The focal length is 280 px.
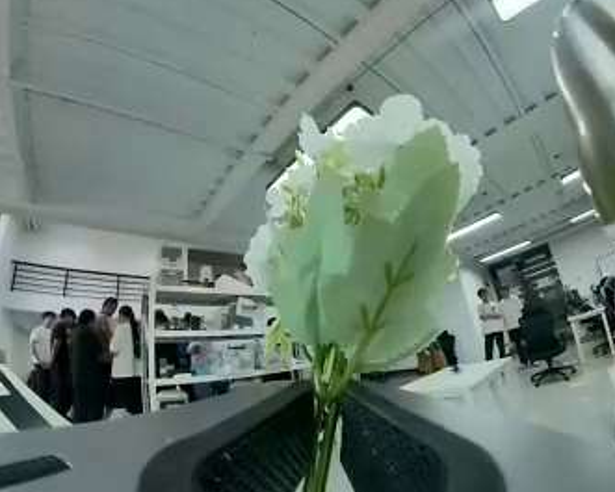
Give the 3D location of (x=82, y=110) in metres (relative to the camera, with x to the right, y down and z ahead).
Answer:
(-1.681, -0.992, 1.669)

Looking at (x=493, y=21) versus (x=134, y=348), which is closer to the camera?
(x=493, y=21)

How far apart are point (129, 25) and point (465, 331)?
19.295 feet

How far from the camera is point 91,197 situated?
263.3 centimetres

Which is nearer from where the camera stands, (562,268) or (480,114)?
(480,114)

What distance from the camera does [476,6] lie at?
1272 mm

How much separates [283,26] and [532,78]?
2.117m

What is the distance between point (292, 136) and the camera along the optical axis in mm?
2317

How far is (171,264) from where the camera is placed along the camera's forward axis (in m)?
2.766

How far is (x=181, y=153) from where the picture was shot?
7.626 feet

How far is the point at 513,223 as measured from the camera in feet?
13.898

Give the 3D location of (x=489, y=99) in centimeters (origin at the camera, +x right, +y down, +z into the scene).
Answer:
(160.4, -131.5, 203.4)

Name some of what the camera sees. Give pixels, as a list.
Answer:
- flowers (366, 240)

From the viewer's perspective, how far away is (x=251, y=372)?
2566 millimetres

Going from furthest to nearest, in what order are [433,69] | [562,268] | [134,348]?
[562,268]
[134,348]
[433,69]

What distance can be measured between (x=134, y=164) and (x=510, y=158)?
159.98 inches

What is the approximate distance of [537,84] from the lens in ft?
5.971

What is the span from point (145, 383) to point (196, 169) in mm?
2119
